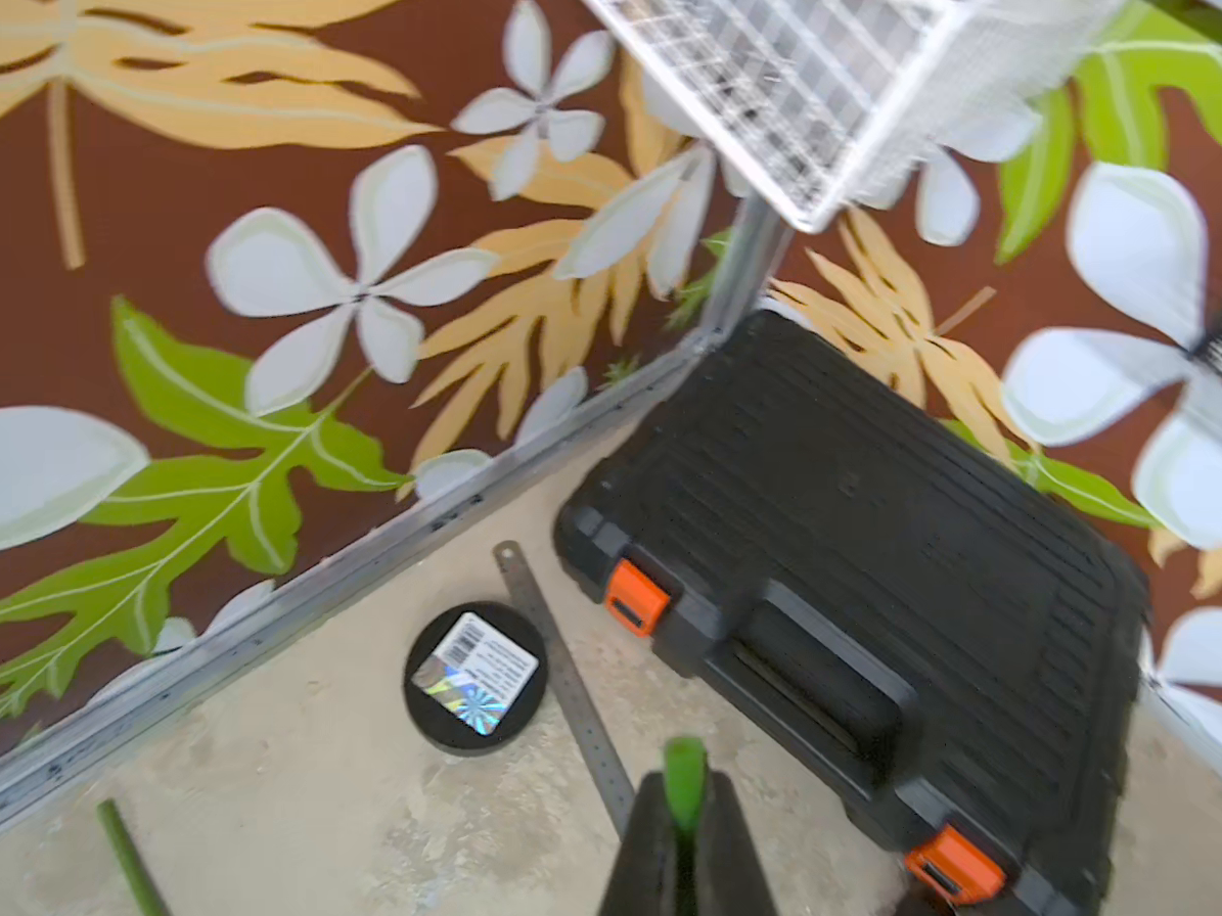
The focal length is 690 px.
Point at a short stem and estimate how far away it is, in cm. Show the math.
Location: (54, 90)
Edge pixels: (54, 79), (73, 269)
Size in pixels = sqrt((73 - 54)^2 + (269 - 79)^2) = 191 px
Physical size: about 6.0 cm
Distance from the camera = focal length * physical size / size in pixels = 690 * 6.0 / 191 = 21.7 cm
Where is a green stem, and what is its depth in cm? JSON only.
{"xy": [108, 810], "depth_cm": 33.7}
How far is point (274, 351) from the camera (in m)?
0.324
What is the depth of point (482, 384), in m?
0.475
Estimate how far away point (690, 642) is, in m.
0.409
